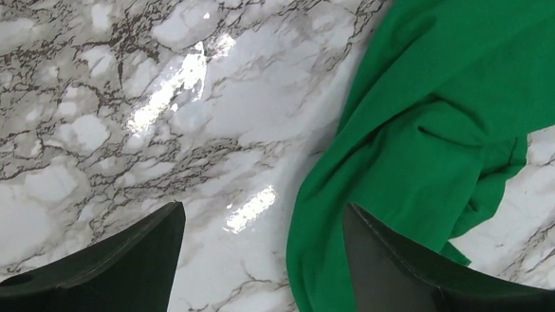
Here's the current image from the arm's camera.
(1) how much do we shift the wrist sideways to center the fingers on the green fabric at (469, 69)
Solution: 11.2 centimeters right
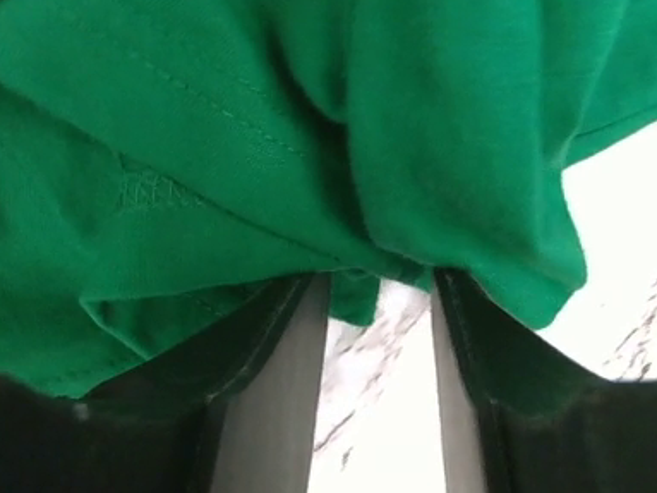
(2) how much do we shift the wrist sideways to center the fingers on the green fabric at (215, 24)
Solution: 2.8 centimeters left
